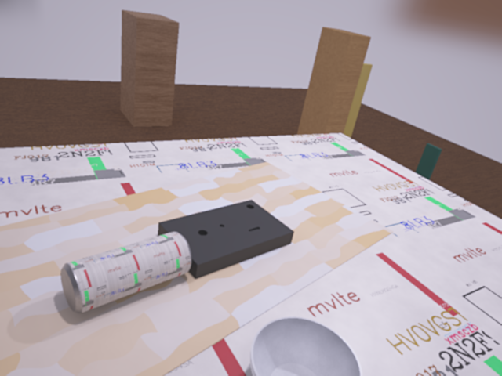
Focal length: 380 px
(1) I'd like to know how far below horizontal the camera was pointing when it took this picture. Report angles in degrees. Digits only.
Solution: 27
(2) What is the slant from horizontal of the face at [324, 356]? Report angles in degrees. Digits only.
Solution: 53
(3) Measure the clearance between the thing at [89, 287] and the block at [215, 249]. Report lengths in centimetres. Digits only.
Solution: 0.6
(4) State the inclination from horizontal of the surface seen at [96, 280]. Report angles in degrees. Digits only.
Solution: 48
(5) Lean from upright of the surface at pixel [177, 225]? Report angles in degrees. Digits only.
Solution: 90
